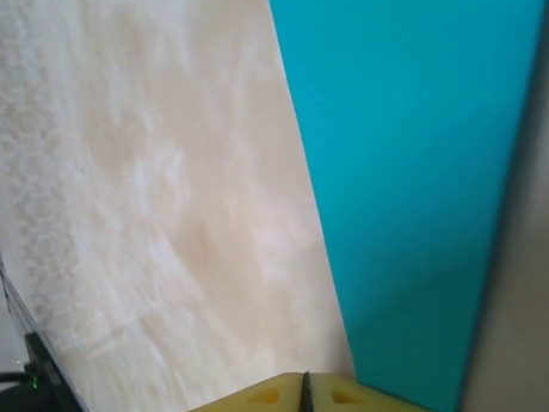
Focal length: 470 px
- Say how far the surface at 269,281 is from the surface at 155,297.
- 7.8 cm
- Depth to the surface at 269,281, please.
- 10.7 cm
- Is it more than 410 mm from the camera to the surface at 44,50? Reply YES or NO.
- NO
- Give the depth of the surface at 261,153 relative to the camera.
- 10.0 cm
